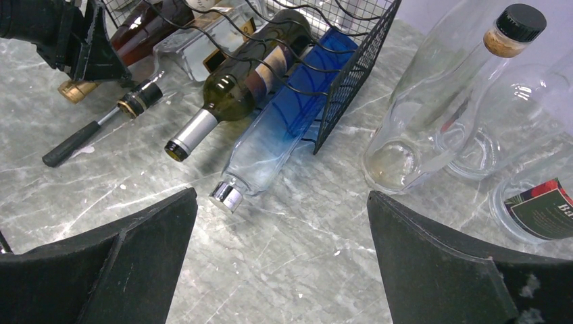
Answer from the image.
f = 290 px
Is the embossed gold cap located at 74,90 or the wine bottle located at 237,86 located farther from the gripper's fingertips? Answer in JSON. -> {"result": "embossed gold cap"}
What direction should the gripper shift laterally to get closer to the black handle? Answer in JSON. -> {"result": "left"}
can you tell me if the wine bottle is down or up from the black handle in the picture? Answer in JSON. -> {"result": "up"}
